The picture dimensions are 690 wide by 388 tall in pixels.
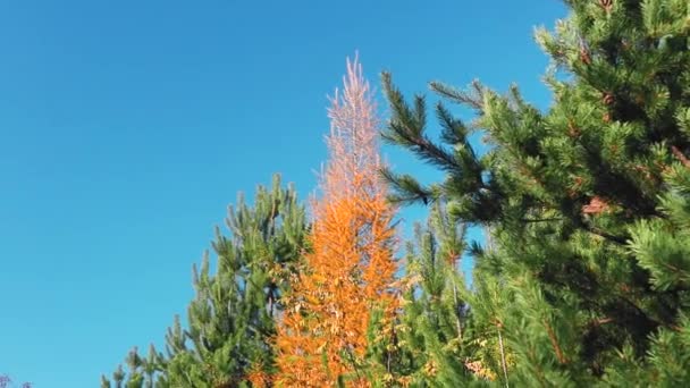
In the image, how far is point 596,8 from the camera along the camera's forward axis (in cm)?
332

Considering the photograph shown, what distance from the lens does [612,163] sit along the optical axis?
2965 millimetres

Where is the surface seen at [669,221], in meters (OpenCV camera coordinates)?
(1.60, 0.14, 2.83)

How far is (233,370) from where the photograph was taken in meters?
11.1

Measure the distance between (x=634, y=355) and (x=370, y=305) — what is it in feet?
15.8

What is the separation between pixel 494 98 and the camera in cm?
328

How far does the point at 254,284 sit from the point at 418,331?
627 centimetres

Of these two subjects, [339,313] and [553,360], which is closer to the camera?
[553,360]

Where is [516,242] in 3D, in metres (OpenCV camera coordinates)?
(0.95, 0.27, 3.16)

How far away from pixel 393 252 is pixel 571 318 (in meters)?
6.54

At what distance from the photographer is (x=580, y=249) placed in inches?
124

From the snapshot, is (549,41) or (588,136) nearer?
(588,136)

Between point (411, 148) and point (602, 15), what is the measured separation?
1326 millimetres

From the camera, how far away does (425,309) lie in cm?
690

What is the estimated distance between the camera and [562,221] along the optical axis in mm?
3566

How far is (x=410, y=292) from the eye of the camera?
23.1ft

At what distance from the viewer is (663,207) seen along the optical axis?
2.47m

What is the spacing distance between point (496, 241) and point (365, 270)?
5064 millimetres

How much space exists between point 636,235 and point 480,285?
1188mm

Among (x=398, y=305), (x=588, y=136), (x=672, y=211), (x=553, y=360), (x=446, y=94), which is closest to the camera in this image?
(x=553, y=360)

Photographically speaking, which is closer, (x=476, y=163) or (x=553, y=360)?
(x=553, y=360)

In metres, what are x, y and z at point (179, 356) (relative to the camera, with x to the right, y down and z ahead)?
(-3.36, 3.31, 11.65)

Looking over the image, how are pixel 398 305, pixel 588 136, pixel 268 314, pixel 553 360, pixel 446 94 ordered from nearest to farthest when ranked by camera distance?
pixel 553 360 < pixel 588 136 < pixel 446 94 < pixel 398 305 < pixel 268 314
